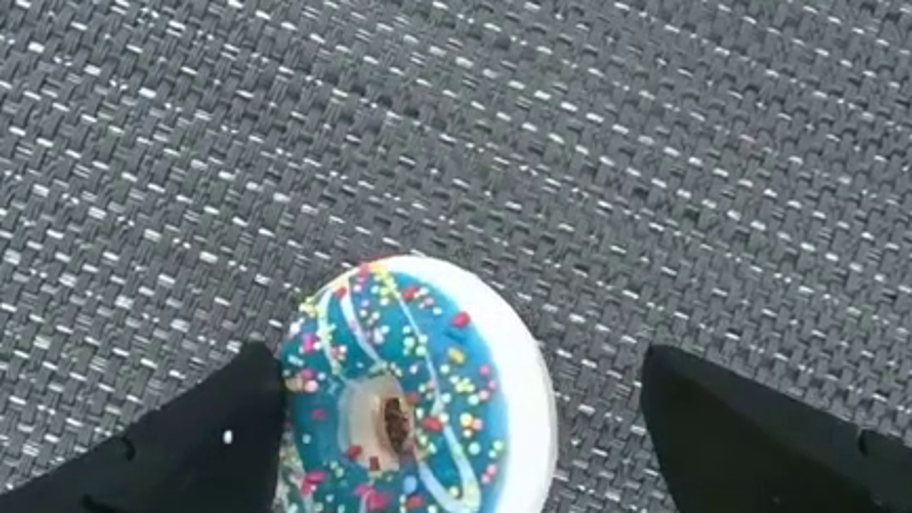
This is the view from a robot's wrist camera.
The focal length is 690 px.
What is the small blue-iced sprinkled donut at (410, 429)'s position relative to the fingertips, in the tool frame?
0.9 centimeters to the left; 0.2 centimeters down; 1.3 centimeters back
